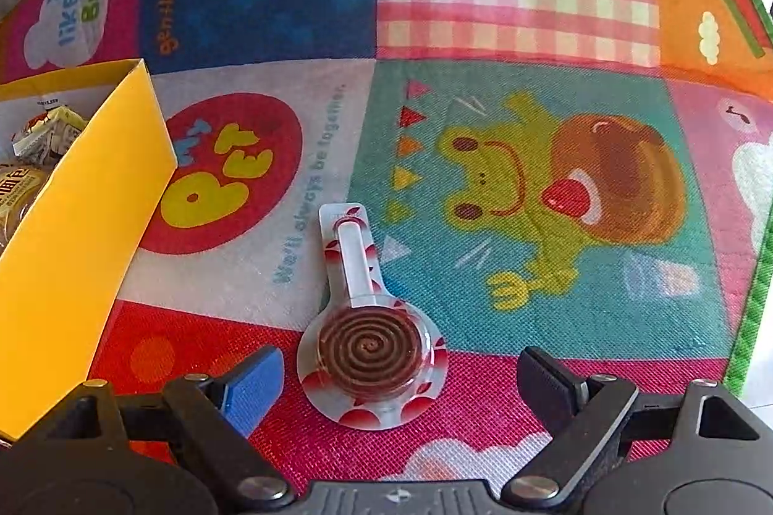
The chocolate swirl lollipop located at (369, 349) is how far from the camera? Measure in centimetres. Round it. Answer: The depth is 17 centimetres.
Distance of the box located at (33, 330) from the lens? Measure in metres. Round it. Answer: Looks like 0.14 metres.
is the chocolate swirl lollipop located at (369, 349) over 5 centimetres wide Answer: no
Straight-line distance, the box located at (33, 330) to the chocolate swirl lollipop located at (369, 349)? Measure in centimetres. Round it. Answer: It comes to 14 centimetres.
